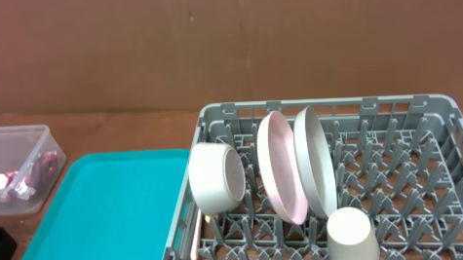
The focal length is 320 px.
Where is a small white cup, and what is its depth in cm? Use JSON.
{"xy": [215, 165], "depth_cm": 45.1}
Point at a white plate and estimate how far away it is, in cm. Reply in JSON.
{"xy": [306, 130], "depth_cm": 45.6}
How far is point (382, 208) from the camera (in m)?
0.561
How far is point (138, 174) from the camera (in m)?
0.695
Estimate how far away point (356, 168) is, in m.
0.620
